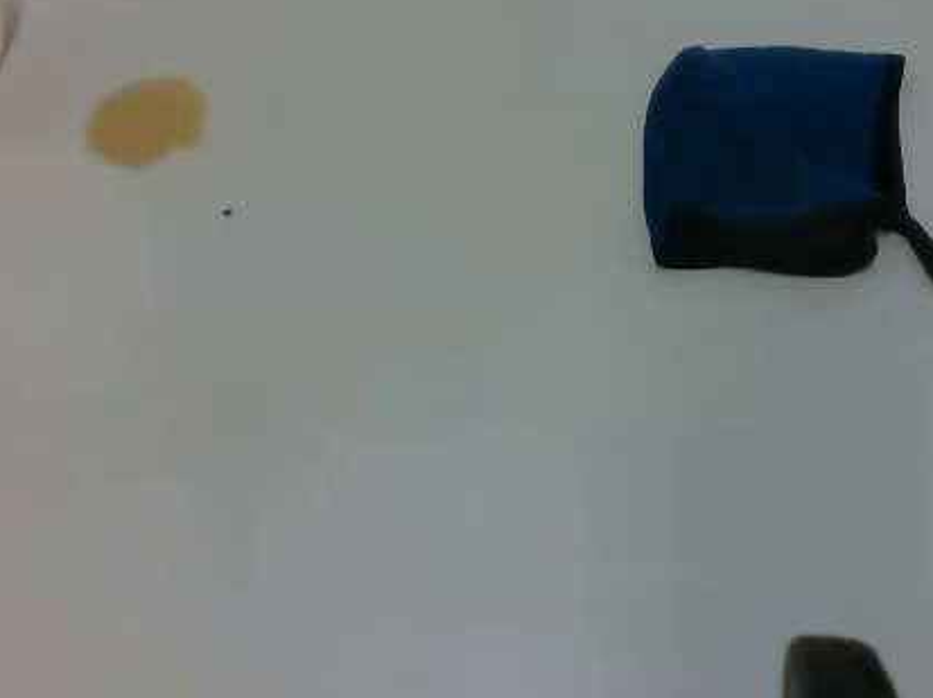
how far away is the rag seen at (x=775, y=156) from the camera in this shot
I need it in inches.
About 24.0in.
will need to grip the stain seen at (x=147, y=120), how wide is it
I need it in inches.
About 2.2in.
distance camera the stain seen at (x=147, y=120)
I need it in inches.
About 24.6in.
